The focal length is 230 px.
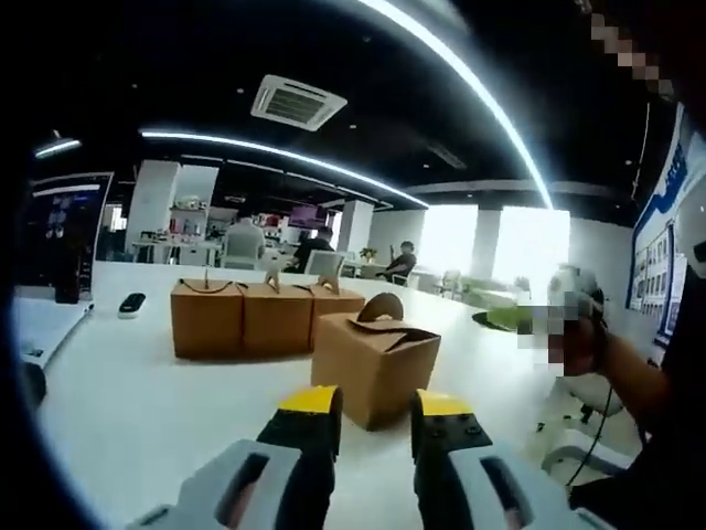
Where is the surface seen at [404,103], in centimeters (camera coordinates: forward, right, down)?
(199.3, 37.1, -199.6)

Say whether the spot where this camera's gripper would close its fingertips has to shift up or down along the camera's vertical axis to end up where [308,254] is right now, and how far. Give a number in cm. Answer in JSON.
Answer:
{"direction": "up", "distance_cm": 35.7}

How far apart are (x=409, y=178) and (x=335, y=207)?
239.8cm

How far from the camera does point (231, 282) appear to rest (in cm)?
28.9

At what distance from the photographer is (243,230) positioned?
2.429 m

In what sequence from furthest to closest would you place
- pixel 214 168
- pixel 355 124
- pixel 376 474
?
pixel 214 168 > pixel 355 124 > pixel 376 474

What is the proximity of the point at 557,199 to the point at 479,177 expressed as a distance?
65.60 inches

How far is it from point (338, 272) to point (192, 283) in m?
2.299

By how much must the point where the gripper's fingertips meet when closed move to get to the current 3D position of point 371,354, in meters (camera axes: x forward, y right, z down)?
(0.057, 0.003, 0.007)

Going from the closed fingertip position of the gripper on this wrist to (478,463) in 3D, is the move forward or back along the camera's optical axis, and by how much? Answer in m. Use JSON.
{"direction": "back", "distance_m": 0.078}

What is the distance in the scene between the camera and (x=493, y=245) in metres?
4.316

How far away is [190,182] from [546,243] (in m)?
6.511

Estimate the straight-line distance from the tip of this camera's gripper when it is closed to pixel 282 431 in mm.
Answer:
64

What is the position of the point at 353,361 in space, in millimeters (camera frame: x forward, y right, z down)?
(195, -15, 68)

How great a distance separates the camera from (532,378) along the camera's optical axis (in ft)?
1.052

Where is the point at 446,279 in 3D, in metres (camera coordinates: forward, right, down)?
(4.809, 1.613, -0.081)

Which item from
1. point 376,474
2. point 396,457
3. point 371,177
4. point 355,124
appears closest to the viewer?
point 376,474

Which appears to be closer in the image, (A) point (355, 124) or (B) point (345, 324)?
(B) point (345, 324)

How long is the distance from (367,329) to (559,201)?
16.076ft

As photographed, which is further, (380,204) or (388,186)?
(380,204)

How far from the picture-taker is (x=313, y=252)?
222.6 cm

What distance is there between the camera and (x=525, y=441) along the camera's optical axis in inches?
6.51

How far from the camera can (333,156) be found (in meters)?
3.610

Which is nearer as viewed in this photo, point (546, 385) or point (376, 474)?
point (376, 474)

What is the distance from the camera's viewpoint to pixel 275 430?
0.067 m

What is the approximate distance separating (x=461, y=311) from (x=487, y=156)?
3079 millimetres

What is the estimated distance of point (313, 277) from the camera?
1154 millimetres
